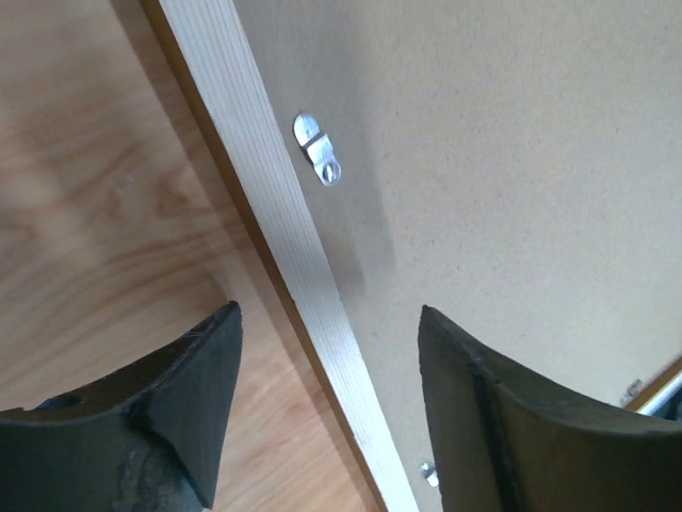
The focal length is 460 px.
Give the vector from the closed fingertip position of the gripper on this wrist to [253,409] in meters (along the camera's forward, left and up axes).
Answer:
(0.027, 0.030, -0.040)

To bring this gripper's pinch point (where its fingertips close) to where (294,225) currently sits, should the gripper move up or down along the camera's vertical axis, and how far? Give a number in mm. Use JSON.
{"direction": "up", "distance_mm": 28}

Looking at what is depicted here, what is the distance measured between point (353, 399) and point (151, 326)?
0.293ft

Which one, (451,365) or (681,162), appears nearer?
(451,365)

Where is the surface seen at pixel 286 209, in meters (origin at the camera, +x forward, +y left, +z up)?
(0.139, 0.017, 0.014)

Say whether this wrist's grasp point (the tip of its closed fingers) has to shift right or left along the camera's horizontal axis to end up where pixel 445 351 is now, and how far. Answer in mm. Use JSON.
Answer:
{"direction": "right", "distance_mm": 30}

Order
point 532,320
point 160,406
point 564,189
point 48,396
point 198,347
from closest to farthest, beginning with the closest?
point 160,406
point 198,347
point 48,396
point 564,189
point 532,320

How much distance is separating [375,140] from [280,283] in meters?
0.056

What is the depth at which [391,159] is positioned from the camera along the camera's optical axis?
157 mm

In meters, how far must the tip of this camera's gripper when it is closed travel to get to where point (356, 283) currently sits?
0.026

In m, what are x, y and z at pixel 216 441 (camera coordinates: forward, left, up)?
(0.116, 0.032, -0.047)

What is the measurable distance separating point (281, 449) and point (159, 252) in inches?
4.22

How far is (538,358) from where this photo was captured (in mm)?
268

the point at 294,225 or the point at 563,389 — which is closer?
the point at 563,389

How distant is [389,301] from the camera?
185mm

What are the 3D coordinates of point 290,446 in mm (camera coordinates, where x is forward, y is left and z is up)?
(196, 22, -82)

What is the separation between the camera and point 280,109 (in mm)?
130

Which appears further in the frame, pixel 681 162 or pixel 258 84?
pixel 681 162

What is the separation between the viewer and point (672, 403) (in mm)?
451

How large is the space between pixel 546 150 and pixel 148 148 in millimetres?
156

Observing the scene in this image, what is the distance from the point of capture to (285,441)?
0.192m

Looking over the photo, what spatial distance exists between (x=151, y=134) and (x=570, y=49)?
0.512ft

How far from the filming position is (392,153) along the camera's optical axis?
0.513ft

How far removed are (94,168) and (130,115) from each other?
0.63 inches

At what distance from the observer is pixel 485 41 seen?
0.156 meters

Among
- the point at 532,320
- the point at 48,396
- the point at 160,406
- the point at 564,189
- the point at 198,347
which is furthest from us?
the point at 532,320

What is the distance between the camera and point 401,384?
21.3cm
